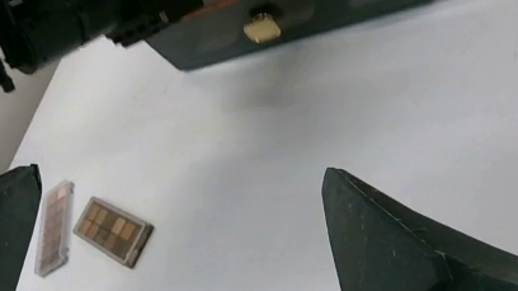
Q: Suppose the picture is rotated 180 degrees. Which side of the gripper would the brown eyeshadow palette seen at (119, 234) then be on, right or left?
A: right
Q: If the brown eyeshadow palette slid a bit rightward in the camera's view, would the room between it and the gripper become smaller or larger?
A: smaller
